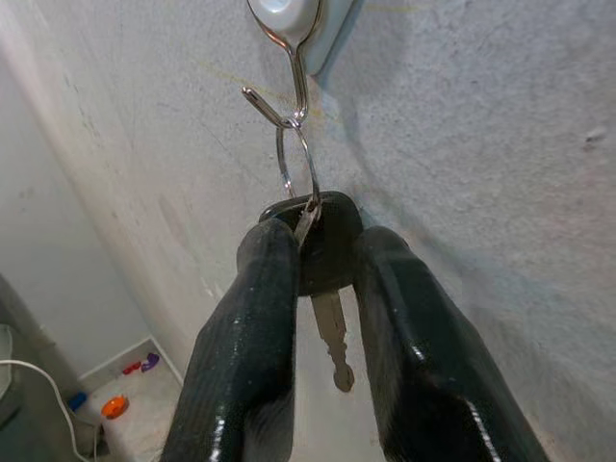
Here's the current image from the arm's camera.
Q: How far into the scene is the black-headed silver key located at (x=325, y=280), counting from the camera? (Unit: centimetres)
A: 12.5 cm
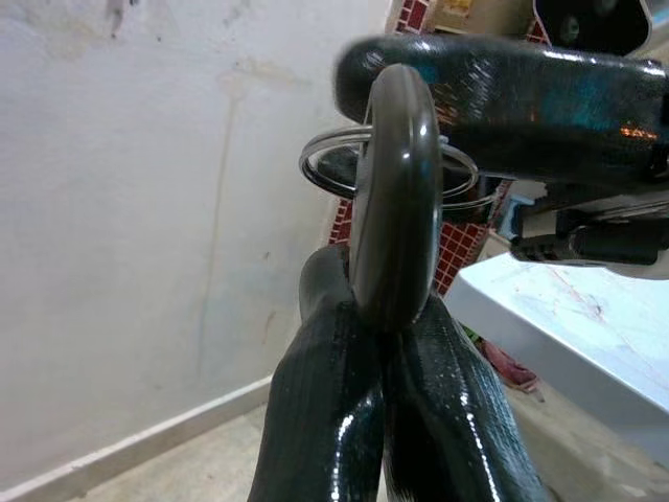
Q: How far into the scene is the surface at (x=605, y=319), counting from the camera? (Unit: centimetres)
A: 44.5 cm
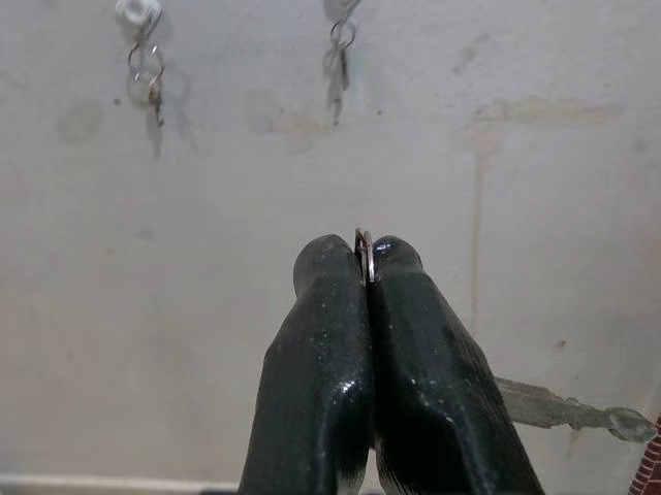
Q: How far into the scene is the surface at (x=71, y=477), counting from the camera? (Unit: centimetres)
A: 92.8 cm
